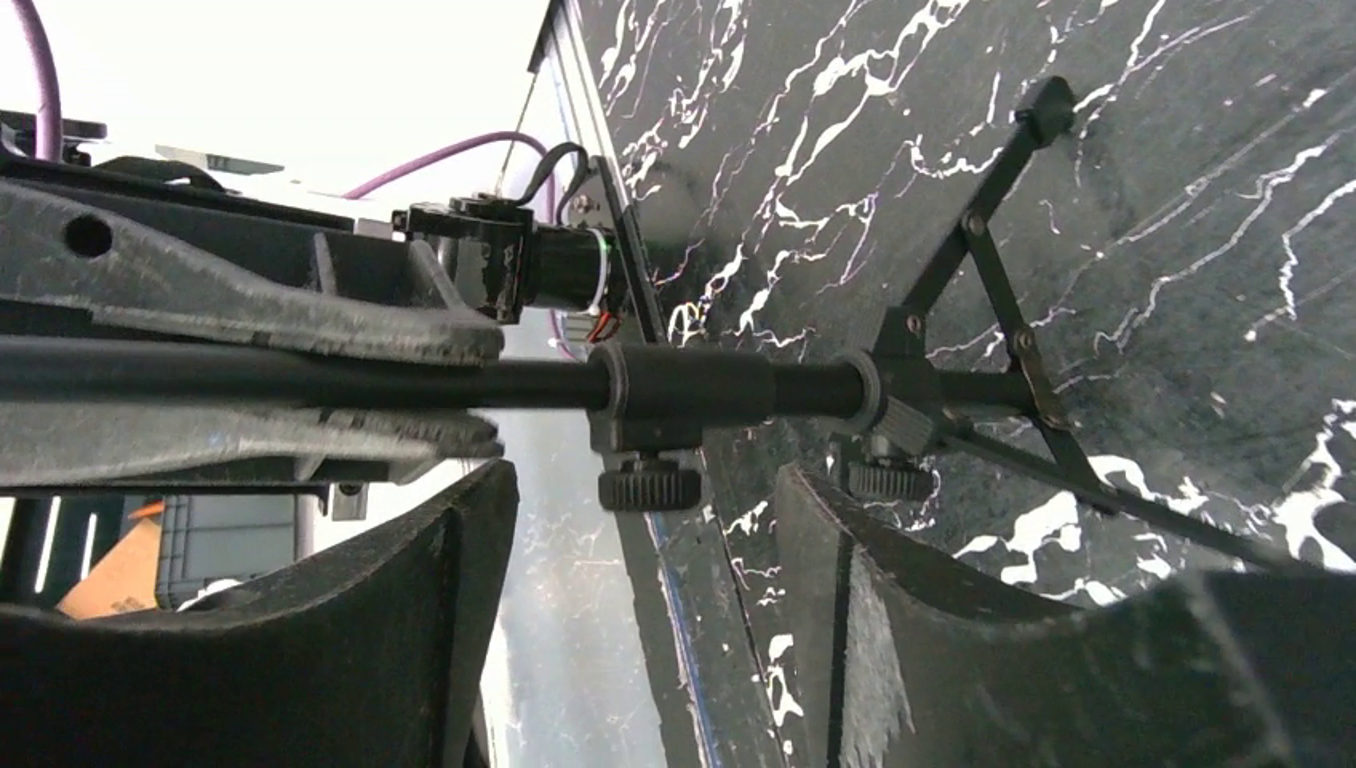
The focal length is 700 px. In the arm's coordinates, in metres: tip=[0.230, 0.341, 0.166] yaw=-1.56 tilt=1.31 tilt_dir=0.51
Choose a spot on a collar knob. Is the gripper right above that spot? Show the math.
Collar knob: pixel (650, 479)
Where the gripper would land: (642, 473)
Gap right in the picture ≈ 0.010 m
Gap up in the picture ≈ -0.001 m
Picture right, in the arm's axes = (cos(yaw), sin(yaw)) = (cos(-1.56), sin(-1.56)) = (0.011, -1.000)
Picture up, in the arm's axes = (-sin(yaw), cos(yaw)) = (1.000, 0.011)
Move = gap right * picture right + gap up * picture up = 0.010 * (0.011, -1.000) + (-0.001) * (1.000, 0.011) = (-0.001, -0.010) m
Target = tip + move = (0.230, 0.341) + (-0.001, -0.010) = (0.229, 0.331) m
Distance to move = sqrt((-0.001)^2 + (-0.010)^2) = 0.010 m
Lined up (within 0.02 m)? 0.010 < 0.02, so yes
